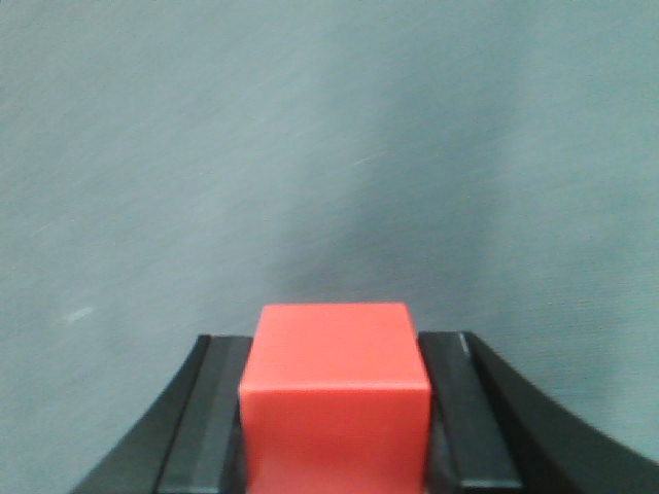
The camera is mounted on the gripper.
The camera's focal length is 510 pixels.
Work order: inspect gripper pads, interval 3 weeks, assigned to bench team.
Prompt: Is pixel x=59, y=122 further away from the camera than the spot at x=335, y=403?
Response: Yes

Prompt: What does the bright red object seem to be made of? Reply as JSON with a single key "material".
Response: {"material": "plastic"}

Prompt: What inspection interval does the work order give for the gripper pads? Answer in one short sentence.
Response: The gripper pads are to be inspected every 3 weeks.

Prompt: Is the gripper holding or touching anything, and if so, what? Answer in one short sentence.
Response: The gripper is holding a red block between its dark jaws.

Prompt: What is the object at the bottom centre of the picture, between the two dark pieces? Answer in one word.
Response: Block

Prompt: Checking: how far is the spot at x=309, y=154 from my camera right now?
Response: 8.8in

Prompt: Does the camera see pixel x=205, y=294 from a shorter distance than pixel x=420, y=428?
Response: No

Prompt: Checking: how far is pixel x=227, y=198 from my camera right now?
Response: 8.7in

